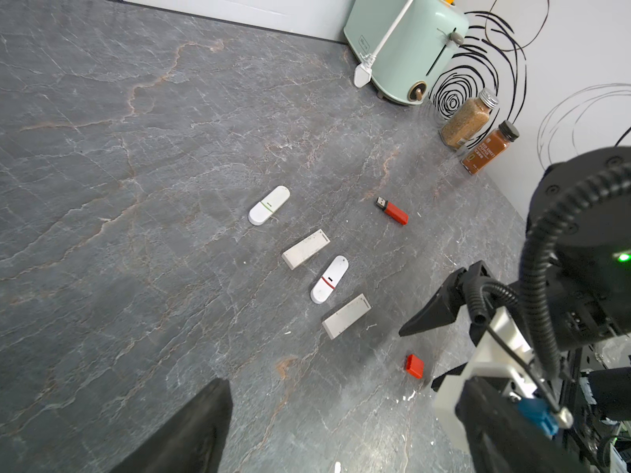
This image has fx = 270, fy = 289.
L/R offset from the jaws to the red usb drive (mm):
right 66
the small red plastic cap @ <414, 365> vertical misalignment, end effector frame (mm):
down 149
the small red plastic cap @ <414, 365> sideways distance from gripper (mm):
right 73
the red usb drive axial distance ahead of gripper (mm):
292
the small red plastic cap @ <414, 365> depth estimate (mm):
278
